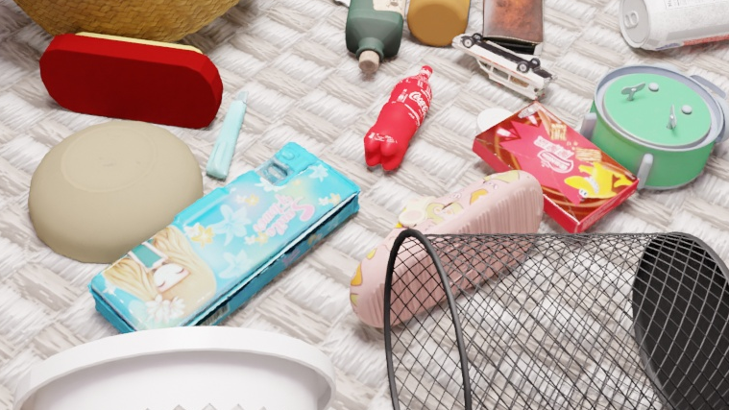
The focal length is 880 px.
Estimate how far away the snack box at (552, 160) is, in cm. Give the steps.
Endpoints: (502, 118), (612, 210)
True size ≈ 13.4 cm
Apparent size = √((612 - 502)² + (210 - 118)²) = 143 px
Distance from the camera = focal length × true size / apparent size = 880 × 13.4 / 143 = 82.5 cm
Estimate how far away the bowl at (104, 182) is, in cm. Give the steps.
Endpoints: (28, 191), (202, 191)
True size ≈ 15.4 cm
Apparent size = 202 - 28 = 174 px
Distance from the camera = focal length × true size / apparent size = 880 × 15.4 / 174 = 77.9 cm
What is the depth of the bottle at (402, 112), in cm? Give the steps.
Endpoints: (425, 64), (371, 167)
True size ≈ 11.5 cm
Apparent size = √((425 - 371)² + (167 - 64)²) = 116 px
Distance from the camera = focal length × true size / apparent size = 880 × 11.5 / 116 = 87.2 cm
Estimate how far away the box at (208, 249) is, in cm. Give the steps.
Endpoints: (117, 330), (334, 168)
True size ≈ 22.9 cm
Apparent size = √((334 - 117)² + (330 - 168)²) = 271 px
Distance from the camera = focal length × true size / apparent size = 880 × 22.9 / 271 = 74.4 cm
